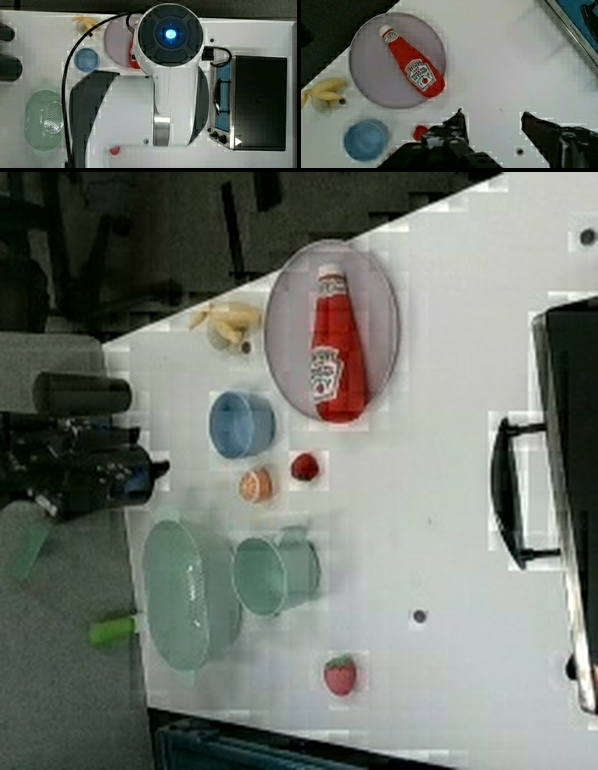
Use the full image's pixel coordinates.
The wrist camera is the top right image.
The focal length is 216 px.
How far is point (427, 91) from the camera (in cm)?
53.1
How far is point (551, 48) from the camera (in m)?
0.59
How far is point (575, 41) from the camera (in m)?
0.59
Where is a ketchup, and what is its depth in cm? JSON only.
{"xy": [411, 67], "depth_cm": 53.2}
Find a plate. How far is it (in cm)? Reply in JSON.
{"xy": [368, 80], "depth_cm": 57.4}
